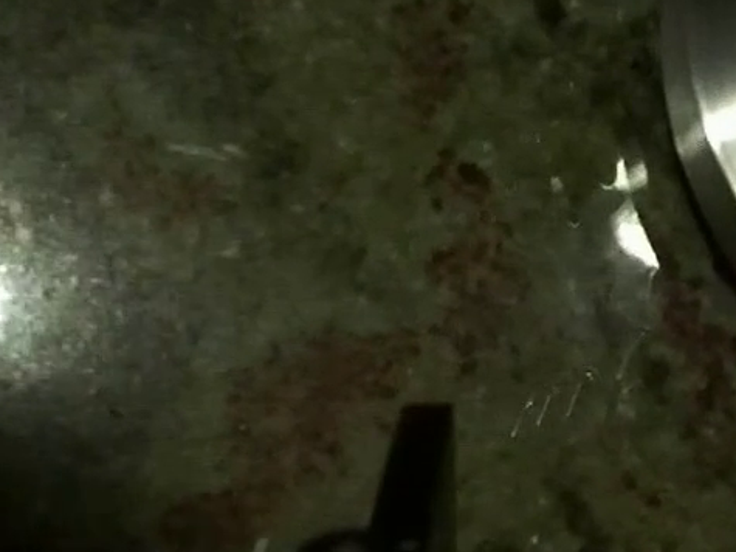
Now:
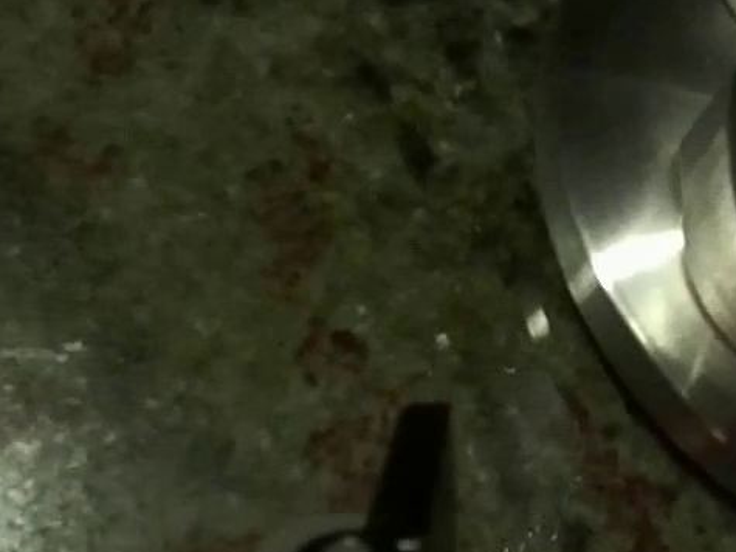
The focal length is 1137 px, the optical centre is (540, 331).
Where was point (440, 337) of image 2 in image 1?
[554, 180]
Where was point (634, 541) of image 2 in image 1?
[706, 382]
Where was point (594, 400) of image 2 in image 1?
[685, 254]
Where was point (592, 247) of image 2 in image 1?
[706, 113]
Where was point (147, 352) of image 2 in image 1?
[296, 162]
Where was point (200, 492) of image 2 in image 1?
[335, 291]
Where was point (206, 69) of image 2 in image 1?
out of view
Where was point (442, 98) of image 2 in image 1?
out of view
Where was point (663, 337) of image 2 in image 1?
out of view
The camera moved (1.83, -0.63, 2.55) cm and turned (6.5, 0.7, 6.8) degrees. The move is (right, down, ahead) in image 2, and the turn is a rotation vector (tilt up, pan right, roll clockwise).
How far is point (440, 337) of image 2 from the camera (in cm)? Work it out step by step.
In image 1: (554, 180)
Lens distortion: small
Corrected for the turn = (554, 180) rotated by (-6.5, -0.7, -6.8) degrees = (530, 310)
Parallax in x = 530 - 440 = 90 px
Pixels from centre = 530 - 540 = -10 px
Depth = (focal length * move right - pixels from centre * move ahead) / parallax = (1137 * 1.83 - (-10) * 2.55) / 90 = (2080.71 - (-25.5)) / 90 = 2106.21 / 90 = 23.4 cm
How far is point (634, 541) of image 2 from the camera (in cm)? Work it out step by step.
In image 1: (706, 382)
Lens distortion: small
Corrected for the turn = (706, 382) rotated by (-6.5, -0.7, -6.8) degrees = (706, 492)
Parallax in x = 706 - 634 = 72 px
Pixels from centre = 706 - 540 = 166 px
Depth = (focal length * move right - pixels from centre * move ahead) / parallax = (1137 * 1.83 - 166 * 2.55) / 72 = (2080.71 - 423.3) / 72 = 1657.41 / 72 = 23.0 cm
